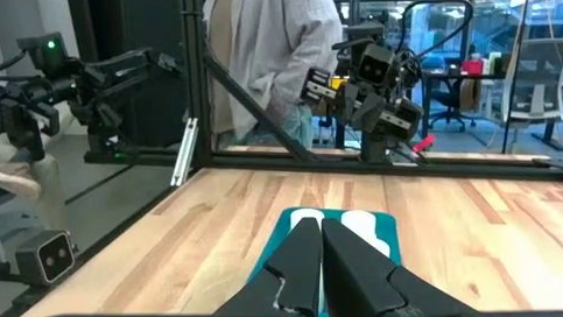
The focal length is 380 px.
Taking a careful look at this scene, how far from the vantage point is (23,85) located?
0.725 meters

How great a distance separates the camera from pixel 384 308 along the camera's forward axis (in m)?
0.060

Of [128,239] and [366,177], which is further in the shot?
[366,177]

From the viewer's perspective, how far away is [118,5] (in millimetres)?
3260

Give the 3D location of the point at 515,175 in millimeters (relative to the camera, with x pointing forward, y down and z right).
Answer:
(712, 32, 450)

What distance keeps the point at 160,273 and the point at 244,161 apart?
399mm

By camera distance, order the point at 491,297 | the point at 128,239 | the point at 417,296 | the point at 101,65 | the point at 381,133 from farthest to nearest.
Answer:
1. the point at 101,65
2. the point at 381,133
3. the point at 128,239
4. the point at 491,297
5. the point at 417,296

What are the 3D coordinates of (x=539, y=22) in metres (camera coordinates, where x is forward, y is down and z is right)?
(4.081, -1.477, 2.805)

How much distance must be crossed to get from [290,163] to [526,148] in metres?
3.616

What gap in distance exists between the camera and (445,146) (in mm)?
3320

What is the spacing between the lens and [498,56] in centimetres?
354.8

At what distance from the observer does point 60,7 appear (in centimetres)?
364.7

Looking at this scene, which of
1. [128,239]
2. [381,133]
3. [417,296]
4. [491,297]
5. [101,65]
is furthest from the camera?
[101,65]

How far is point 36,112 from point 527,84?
356.7cm

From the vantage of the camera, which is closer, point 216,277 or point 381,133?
point 216,277

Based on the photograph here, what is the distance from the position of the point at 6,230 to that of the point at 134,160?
1.863 meters

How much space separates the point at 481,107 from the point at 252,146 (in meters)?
3.362

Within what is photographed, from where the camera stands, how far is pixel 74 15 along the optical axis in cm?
346.9

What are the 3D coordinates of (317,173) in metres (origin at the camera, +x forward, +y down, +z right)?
(0.759, 0.030, 0.073)

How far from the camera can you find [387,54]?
587 millimetres

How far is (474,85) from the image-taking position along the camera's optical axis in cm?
359.5

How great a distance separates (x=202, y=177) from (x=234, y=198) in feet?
0.448

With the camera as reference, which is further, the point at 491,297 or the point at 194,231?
the point at 194,231
